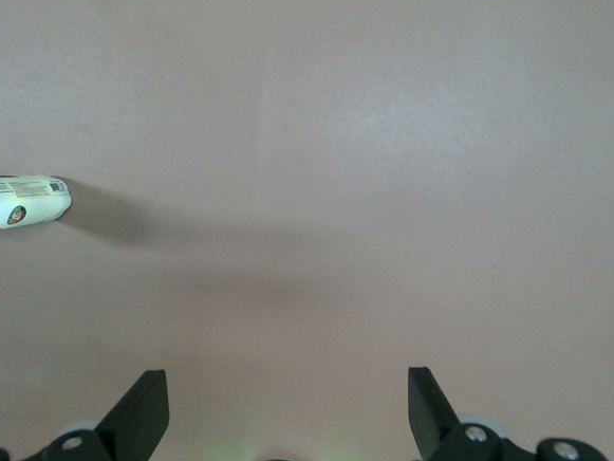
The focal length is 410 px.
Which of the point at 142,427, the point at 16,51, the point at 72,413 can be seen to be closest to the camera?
the point at 142,427

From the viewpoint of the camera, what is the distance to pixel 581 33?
1.858 ft

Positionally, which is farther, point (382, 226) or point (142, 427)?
point (382, 226)

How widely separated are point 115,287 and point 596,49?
32.27 inches

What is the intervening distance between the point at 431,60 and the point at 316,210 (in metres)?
0.28

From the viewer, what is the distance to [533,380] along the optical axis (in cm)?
64.9

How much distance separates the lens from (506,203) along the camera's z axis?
24.08 inches

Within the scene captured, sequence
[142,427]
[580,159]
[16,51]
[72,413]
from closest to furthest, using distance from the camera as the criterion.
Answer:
[142,427], [580,159], [16,51], [72,413]

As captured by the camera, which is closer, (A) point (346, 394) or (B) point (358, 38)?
(B) point (358, 38)

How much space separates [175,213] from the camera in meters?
0.66

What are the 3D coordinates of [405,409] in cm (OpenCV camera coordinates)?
(16.3, 29.7, 67.4)

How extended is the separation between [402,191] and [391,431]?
40.2 cm

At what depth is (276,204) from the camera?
0.64 m

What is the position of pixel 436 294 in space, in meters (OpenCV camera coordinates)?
(0.205, 0.101, 0.641)

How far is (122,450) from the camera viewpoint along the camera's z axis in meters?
0.12

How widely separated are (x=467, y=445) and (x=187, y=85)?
0.63m

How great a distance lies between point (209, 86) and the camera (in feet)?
2.04

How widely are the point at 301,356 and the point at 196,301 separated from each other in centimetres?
19.6

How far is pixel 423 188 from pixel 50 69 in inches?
23.85

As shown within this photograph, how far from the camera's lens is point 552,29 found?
56.9 centimetres

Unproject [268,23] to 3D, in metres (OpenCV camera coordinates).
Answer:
(-0.056, -0.306, 0.601)

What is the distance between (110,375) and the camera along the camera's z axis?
709mm

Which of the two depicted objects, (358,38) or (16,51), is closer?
(358,38)
